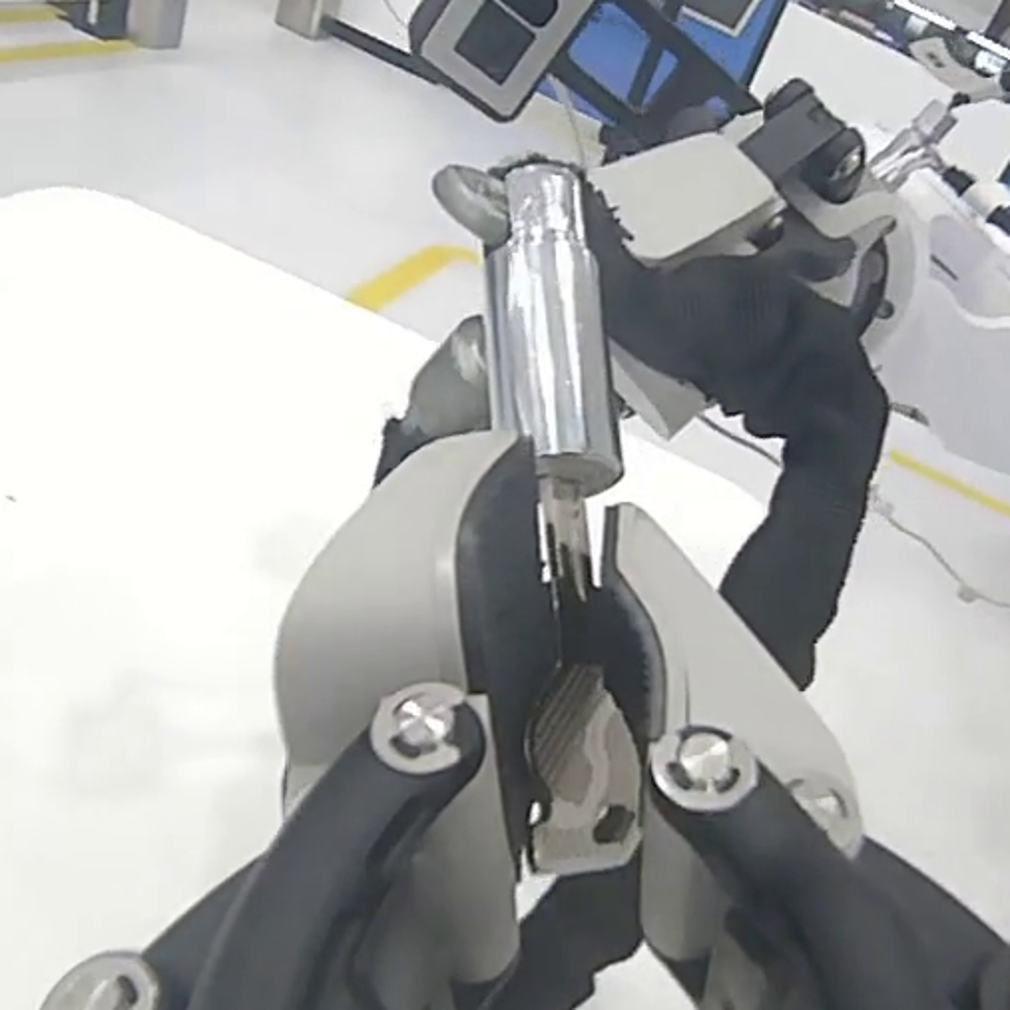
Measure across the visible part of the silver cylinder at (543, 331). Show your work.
Physical size ≈ 1.7 cm
Edge pixels: (486, 339), (602, 324)
Size in pixels = √((602 - 486)² + (339 - 324)²) = 117 px
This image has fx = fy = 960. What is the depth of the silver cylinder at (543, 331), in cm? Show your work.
Depth = focal length × physical size / size in pixels = 960 × 1.7 / 117 = 13.9 cm
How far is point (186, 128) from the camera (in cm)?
307.2
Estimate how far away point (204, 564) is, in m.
0.439
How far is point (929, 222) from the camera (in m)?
0.309
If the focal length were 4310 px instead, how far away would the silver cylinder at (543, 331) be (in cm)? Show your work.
Depth = focal length × physical size / size in pixels = 4310 × 1.7 / 117 = 62.6 cm
